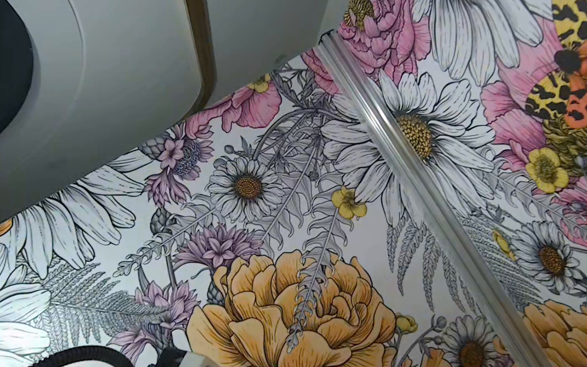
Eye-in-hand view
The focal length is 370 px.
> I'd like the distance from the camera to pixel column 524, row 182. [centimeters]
50.2 centimeters
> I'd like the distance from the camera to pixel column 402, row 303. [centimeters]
67.3 centimeters
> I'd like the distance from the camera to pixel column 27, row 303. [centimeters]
60.1 centimeters
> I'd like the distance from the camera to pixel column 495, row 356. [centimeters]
67.6 centimeters
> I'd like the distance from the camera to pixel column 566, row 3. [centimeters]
34.7 centimeters
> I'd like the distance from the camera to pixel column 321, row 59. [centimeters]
74.6 centimeters
